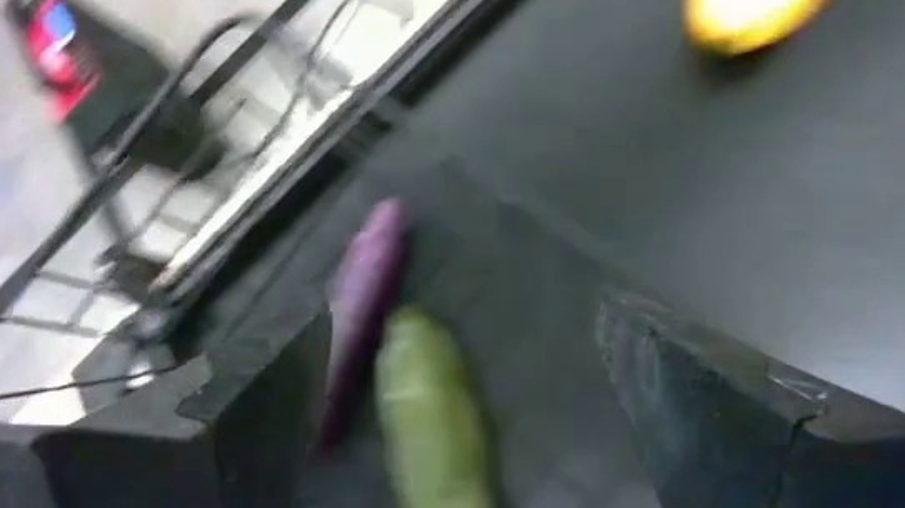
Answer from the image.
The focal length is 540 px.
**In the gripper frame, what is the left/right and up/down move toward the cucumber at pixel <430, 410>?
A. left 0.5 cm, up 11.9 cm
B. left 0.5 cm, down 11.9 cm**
B

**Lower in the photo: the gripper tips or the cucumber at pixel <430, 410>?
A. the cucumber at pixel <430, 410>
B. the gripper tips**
A

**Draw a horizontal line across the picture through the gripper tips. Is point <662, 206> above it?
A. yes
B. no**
A

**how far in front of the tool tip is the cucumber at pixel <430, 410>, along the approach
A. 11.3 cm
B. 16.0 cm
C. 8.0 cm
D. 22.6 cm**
A

